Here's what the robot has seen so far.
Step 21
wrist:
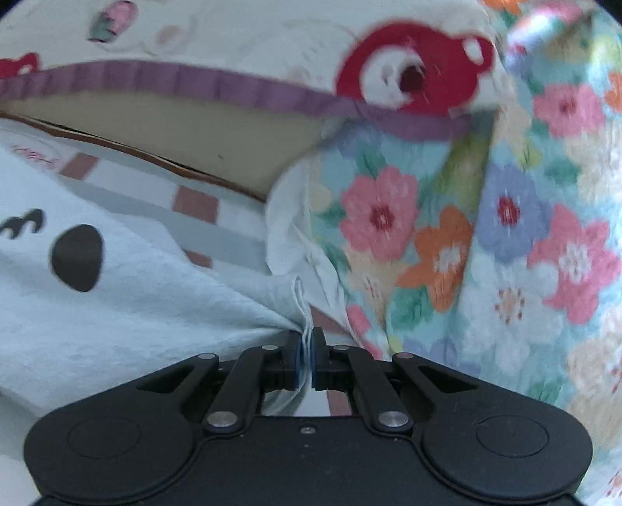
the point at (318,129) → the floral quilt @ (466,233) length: 28.5 cm
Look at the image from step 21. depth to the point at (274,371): 8.7 cm
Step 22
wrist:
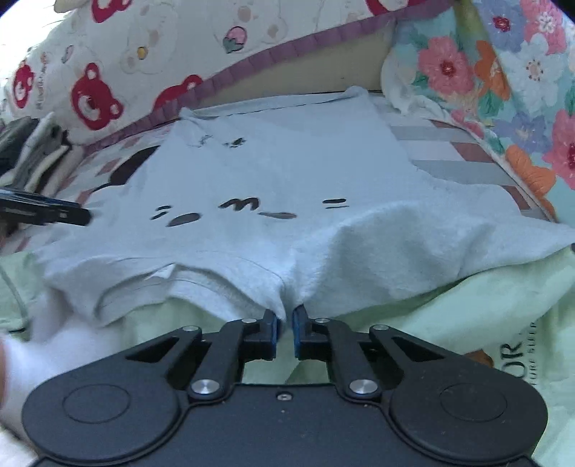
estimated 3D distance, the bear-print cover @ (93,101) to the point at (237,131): 61.1 cm
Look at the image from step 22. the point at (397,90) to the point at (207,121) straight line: 48.9 cm
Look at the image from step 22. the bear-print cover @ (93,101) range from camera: 63.1 cm
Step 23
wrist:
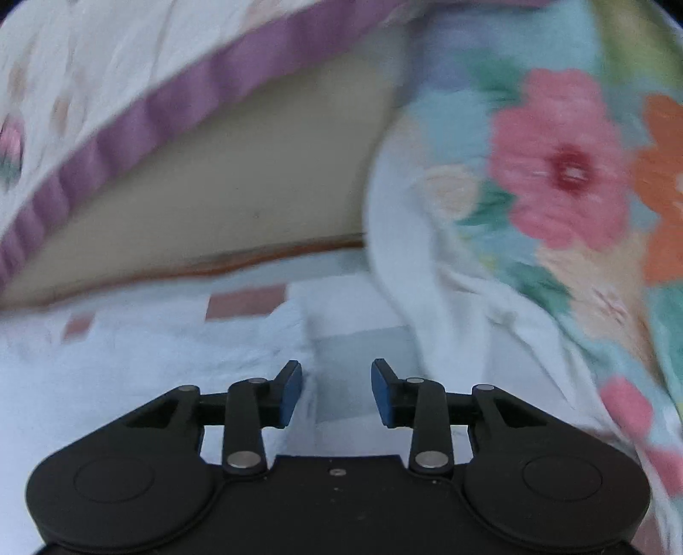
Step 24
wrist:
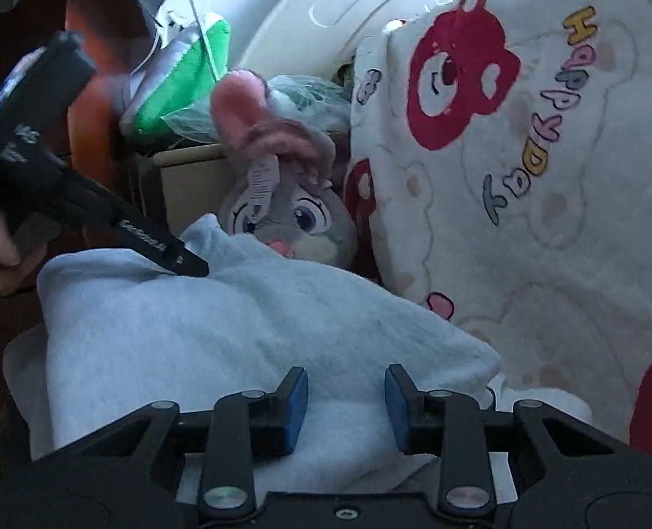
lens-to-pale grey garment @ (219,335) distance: 16.7 cm
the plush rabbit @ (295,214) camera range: 51.4 cm
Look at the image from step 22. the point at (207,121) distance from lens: 61.5 cm
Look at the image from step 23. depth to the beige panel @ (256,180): 25.9 cm
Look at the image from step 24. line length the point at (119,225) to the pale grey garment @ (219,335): 9.3 cm
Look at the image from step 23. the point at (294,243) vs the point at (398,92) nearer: the point at (398,92)
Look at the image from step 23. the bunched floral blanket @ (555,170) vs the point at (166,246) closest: the bunched floral blanket @ (555,170)
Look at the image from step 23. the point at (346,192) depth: 28.0 cm
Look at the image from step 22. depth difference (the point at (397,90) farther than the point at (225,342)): 45.7 cm
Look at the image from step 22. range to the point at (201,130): 57.1 cm
